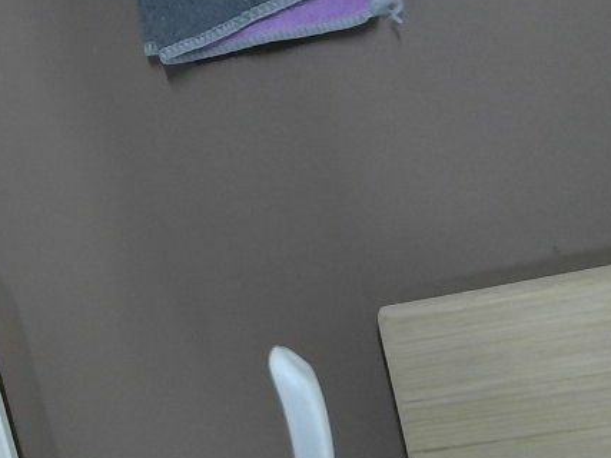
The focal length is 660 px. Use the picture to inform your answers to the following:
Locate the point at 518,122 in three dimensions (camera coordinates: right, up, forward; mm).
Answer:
(95, 48, 300)

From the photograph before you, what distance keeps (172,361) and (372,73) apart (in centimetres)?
17.2

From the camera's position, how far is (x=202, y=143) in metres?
0.32

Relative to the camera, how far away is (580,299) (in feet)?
0.95

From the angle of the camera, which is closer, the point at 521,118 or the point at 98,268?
the point at 521,118

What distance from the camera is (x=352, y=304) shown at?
319 millimetres

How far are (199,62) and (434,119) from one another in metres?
0.11

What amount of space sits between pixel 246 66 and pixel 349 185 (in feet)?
0.25

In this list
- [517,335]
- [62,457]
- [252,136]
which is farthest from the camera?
[62,457]

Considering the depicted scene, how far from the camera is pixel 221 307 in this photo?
32.7cm

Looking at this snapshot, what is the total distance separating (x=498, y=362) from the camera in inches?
11.67

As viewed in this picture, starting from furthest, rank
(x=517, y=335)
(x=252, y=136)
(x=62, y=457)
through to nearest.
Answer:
(x=62, y=457), (x=252, y=136), (x=517, y=335)

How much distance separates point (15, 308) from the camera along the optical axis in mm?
342

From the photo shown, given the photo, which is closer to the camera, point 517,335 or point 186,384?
point 517,335

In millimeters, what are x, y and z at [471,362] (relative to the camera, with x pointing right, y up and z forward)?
(72, -58, 298)

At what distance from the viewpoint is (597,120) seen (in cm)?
29.6

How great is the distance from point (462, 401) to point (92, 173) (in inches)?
8.12

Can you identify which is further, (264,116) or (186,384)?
(186,384)

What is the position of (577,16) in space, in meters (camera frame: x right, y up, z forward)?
(0.118, 0.093, 0.291)

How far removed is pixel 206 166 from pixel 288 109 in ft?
0.16

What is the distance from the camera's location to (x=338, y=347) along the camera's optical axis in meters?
0.32

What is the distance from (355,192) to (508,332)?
90 millimetres

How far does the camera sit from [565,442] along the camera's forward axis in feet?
0.97
